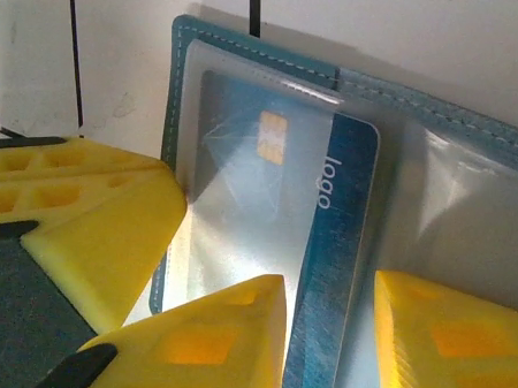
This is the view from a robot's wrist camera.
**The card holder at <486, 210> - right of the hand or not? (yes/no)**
yes

